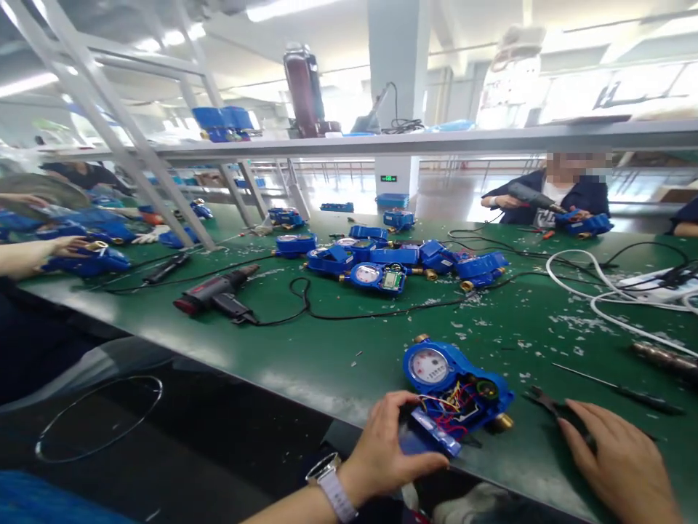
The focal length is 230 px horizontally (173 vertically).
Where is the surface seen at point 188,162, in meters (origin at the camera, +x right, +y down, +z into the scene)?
(-0.599, -0.501, 0.957)

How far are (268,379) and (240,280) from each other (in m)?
0.392

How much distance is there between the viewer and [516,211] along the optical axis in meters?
1.058

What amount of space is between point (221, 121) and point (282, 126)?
213 millimetres

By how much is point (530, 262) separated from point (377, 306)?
0.577 meters

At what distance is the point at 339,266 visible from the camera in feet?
2.146

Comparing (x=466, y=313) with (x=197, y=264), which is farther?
(x=197, y=264)

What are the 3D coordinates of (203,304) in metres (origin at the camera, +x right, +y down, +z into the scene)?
(-0.356, 0.142, 0.615)

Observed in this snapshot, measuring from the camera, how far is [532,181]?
1.008m

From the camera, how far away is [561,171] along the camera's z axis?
2.844ft

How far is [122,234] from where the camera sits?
3.814 feet

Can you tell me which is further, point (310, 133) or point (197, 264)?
point (197, 264)

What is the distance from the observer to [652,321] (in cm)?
43.3

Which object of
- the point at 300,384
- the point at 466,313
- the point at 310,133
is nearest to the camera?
the point at 300,384

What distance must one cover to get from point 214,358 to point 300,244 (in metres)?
0.493

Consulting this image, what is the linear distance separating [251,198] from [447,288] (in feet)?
3.398

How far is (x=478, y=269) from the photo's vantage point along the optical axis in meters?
0.574

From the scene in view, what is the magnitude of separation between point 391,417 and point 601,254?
3.304 ft

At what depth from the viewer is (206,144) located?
73.1 centimetres

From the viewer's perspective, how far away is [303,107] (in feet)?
1.875

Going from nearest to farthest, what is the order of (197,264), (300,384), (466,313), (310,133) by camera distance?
1. (300,384)
2. (466,313)
3. (310,133)
4. (197,264)

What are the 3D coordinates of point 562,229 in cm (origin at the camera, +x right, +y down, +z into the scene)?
(94.7, -19.2, 89.6)

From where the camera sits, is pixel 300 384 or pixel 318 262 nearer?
pixel 300 384
